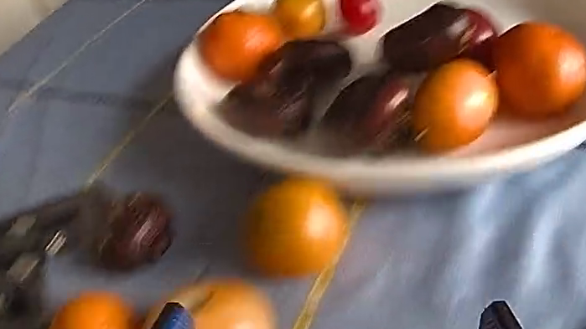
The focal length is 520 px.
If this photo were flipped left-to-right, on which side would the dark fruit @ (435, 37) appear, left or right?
Left
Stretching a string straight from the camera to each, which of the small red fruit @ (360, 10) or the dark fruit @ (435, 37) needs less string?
The dark fruit
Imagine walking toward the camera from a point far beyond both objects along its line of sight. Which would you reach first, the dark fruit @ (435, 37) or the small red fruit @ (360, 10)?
The small red fruit
